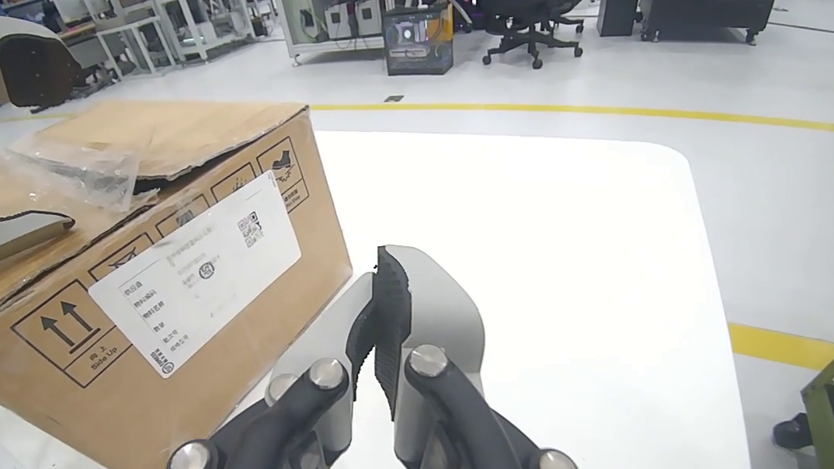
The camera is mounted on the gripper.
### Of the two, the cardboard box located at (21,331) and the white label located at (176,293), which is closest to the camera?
The cardboard box, by the look of it.

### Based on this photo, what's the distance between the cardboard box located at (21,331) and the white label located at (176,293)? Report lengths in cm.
Roughly 7.2 cm in a straight line.

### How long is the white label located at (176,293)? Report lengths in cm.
My estimate is 12.7 cm.

